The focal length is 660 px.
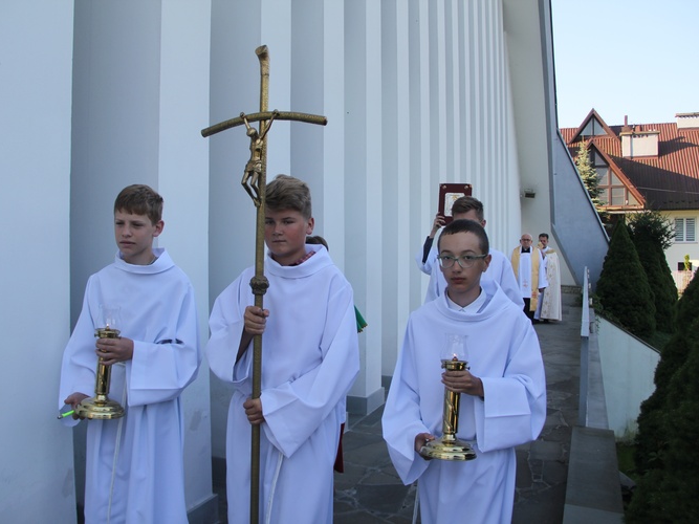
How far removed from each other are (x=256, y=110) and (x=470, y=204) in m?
1.84

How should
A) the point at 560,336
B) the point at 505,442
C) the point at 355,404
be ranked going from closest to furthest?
the point at 505,442
the point at 355,404
the point at 560,336

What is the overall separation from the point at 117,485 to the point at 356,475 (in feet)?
8.16

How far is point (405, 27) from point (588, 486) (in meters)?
6.39

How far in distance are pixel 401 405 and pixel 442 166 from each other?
28.3 feet

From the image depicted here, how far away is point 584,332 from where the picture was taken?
5.87 metres

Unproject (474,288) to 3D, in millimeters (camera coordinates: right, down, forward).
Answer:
(574, 123, 3038)

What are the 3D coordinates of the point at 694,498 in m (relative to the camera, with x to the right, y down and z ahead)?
(1.32, 0.91, 2.55)

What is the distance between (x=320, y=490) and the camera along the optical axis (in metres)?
2.95

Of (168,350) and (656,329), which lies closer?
(168,350)

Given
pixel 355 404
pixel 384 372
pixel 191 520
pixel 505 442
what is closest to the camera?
pixel 505 442

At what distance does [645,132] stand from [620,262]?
40050mm

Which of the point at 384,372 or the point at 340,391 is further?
the point at 384,372

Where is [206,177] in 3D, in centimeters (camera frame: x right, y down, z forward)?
(-95, -56, 435)

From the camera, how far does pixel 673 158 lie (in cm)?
4950

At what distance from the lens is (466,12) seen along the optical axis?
14406mm

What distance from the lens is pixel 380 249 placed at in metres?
7.37

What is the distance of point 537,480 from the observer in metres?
5.03

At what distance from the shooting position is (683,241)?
152ft

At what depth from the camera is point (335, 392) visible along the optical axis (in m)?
2.89

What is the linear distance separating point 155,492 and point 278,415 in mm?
833

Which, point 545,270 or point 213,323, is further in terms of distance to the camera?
point 545,270

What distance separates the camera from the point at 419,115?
9.49m
